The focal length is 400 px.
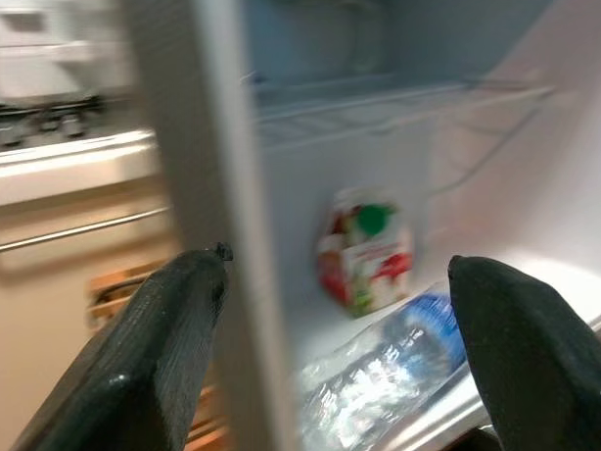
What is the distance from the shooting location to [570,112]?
1.184ft

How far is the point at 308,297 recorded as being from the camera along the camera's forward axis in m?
0.380

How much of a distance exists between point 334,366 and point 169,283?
0.812ft

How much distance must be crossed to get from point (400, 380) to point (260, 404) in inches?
5.72

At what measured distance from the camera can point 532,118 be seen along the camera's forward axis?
391mm

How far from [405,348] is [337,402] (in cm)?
6.1

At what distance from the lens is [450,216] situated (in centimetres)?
47.9

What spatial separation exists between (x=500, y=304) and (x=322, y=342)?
0.872ft

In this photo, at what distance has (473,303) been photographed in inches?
3.44

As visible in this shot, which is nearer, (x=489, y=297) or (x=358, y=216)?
(x=489, y=297)

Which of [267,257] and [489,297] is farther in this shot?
[267,257]

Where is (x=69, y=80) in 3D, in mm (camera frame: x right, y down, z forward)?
(-503, -314, 860)

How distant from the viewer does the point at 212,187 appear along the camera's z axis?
0.130 metres

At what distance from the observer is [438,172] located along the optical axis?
45.7cm

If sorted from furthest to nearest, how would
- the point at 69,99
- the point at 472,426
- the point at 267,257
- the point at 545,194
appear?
the point at 69,99 > the point at 545,194 > the point at 472,426 > the point at 267,257

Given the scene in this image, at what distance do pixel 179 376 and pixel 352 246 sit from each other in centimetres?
27.9

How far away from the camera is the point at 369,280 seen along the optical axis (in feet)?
1.126

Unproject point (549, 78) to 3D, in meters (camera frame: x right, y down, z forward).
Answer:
(0.235, -0.138, 0.367)

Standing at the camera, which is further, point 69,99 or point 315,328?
point 69,99

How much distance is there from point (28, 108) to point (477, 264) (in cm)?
102.3

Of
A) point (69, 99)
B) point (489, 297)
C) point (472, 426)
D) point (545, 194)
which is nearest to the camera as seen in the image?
point (489, 297)

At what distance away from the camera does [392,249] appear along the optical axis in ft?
1.136

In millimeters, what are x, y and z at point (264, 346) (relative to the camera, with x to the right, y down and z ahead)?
(-13, 46, 149)
